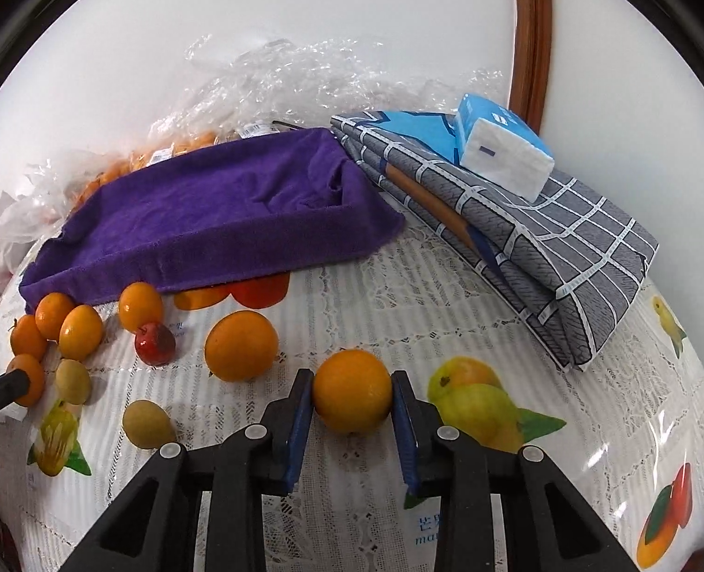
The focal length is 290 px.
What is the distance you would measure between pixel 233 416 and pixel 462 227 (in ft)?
0.56

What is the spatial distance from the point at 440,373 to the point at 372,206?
0.12 m

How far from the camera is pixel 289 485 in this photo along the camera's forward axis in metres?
0.06

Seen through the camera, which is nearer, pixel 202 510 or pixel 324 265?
pixel 202 510

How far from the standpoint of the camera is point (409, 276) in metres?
0.18

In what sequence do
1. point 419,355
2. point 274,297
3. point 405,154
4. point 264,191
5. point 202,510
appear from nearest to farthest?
point 202,510 < point 419,355 < point 274,297 < point 405,154 < point 264,191

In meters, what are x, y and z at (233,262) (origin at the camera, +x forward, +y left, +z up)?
(0.166, 0.073, 0.015)

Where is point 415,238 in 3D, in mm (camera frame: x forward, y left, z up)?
(205, -46, 35)

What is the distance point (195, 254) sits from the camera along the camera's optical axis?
0.518 ft

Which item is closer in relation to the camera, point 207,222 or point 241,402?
point 241,402

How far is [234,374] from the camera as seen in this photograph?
11.5 cm

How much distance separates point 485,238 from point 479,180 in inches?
2.76

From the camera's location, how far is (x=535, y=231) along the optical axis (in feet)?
0.57

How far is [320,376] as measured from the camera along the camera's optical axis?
0.10 meters

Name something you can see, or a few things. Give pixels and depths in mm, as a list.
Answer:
- small orange [352,397]: 91 mm

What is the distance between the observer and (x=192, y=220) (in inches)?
8.90

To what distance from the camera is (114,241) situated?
0.22 meters

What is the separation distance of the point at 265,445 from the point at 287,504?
0.04 meters
